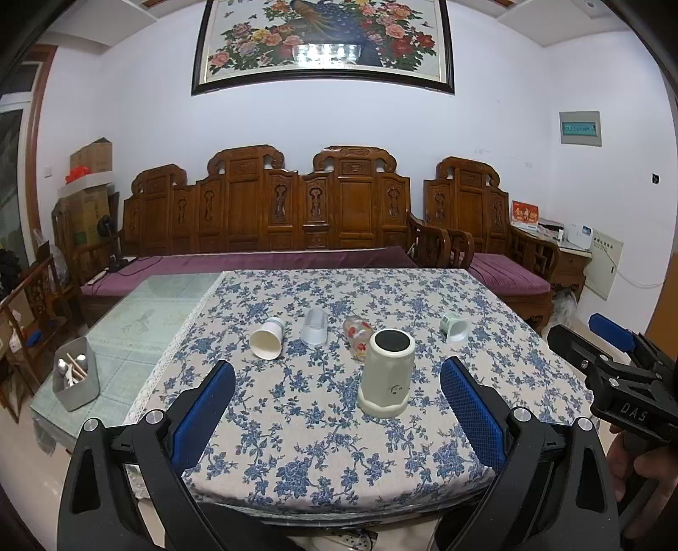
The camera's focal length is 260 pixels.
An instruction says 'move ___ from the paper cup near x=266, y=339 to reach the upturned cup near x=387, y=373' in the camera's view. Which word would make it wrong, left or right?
left
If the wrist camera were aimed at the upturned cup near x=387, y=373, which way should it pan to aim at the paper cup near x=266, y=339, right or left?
left
